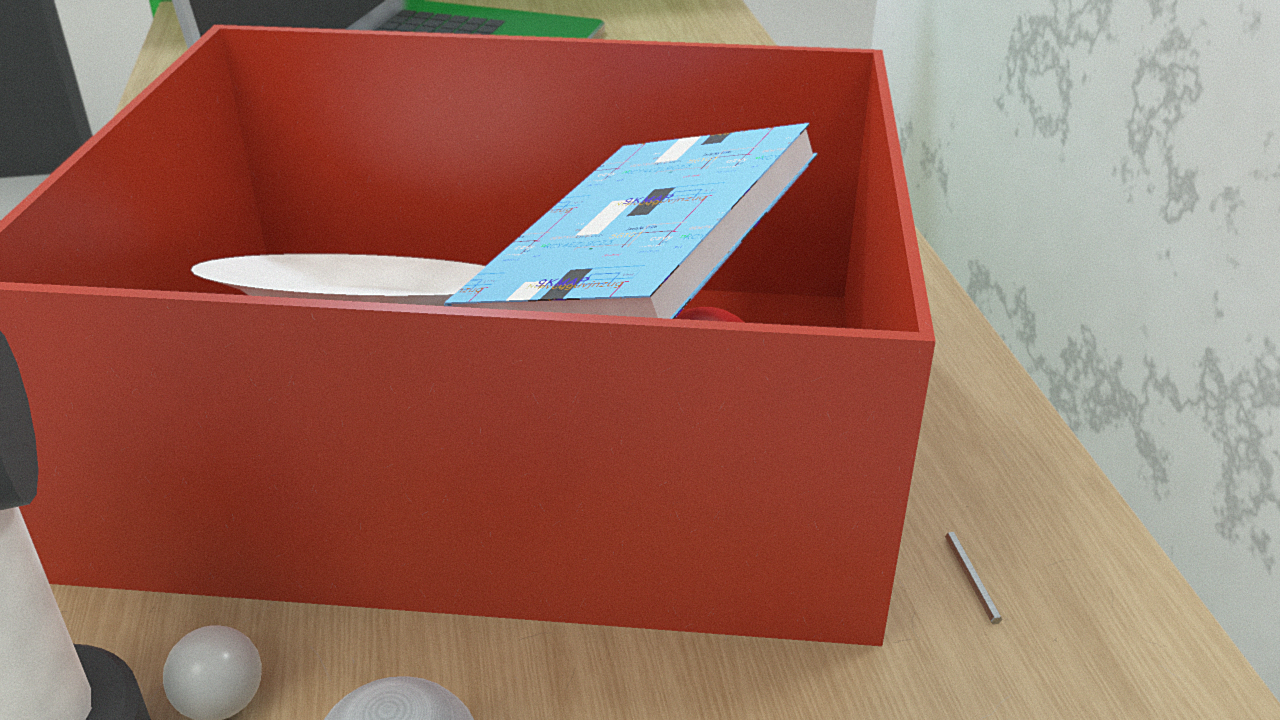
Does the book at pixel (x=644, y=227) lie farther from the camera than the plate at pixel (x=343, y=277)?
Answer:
no
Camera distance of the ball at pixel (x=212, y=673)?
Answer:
49.6 centimeters
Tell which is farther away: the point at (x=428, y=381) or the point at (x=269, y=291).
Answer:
the point at (x=269, y=291)
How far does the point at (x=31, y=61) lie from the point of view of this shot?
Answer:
270.0 centimeters
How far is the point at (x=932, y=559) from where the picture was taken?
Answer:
59.8 centimeters
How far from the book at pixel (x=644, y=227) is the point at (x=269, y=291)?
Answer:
18.3 centimeters
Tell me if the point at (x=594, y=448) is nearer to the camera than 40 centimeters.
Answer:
no
